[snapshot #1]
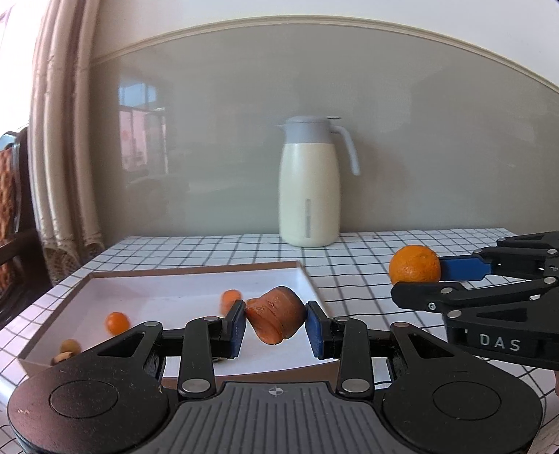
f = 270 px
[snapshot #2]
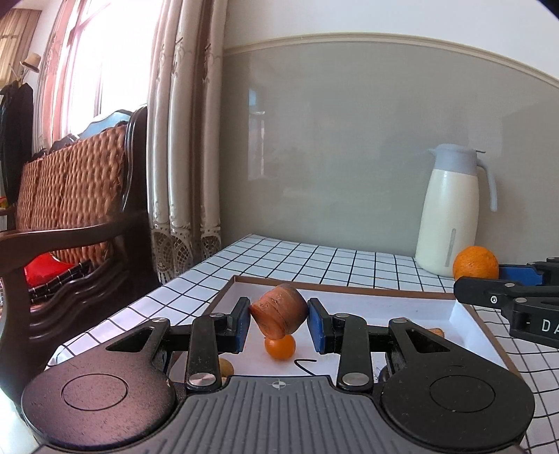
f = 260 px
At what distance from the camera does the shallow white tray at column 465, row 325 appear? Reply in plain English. From the lens, the shallow white tray at column 465, row 325 is about 27.3 centimeters away.
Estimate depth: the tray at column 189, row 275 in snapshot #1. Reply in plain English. From where the picture was taken, the tray at column 189, row 275 in snapshot #1 is about 37.3 centimeters away.
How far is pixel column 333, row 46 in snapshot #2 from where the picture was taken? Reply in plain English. Pixel column 333, row 46 in snapshot #2 is at a depth of 52.5 centimeters.
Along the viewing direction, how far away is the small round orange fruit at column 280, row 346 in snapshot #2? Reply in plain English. The camera's distance to the small round orange fruit at column 280, row 346 in snapshot #2 comes out to 25.6 centimeters.
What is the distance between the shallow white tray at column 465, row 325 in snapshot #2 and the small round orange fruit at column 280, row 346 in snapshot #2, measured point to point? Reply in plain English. The vector from the shallow white tray at column 465, row 325 in snapshot #2 to the small round orange fruit at column 280, row 346 in snapshot #2 has a length of 24.9 centimeters.
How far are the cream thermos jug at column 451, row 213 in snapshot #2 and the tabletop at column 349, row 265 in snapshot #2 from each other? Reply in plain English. The distance from the cream thermos jug at column 451, row 213 in snapshot #2 to the tabletop at column 349, row 265 in snapshot #2 is 23.9 centimeters.
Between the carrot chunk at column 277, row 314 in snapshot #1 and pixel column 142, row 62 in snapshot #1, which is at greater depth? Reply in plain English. From the camera's viewpoint, the farther of the carrot chunk at column 277, row 314 in snapshot #1 and pixel column 142, row 62 in snapshot #1 is pixel column 142, row 62 in snapshot #1.
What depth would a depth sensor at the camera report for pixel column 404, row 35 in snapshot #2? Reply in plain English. Pixel column 404, row 35 in snapshot #2 has a depth from the camera of 45.0 centimeters.
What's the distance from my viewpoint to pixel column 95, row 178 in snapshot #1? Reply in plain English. The camera sees pixel column 95, row 178 in snapshot #1 at a depth of 66.3 centimeters.
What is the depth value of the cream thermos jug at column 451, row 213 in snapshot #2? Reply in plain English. The depth of the cream thermos jug at column 451, row 213 in snapshot #2 is 43.6 centimeters.
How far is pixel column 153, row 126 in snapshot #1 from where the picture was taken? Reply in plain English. Along the camera's viewing axis, pixel column 153, row 126 in snapshot #1 is 62.9 centimeters out.
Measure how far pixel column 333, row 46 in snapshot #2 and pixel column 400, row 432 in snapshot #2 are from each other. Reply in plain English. A string stretched from pixel column 333, row 46 in snapshot #2 to pixel column 400, row 432 in snapshot #2 would measure 73.9 centimeters.
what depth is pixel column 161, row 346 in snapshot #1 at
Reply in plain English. From where the picture was taken, pixel column 161, row 346 in snapshot #1 is about 8.5 centimeters away.
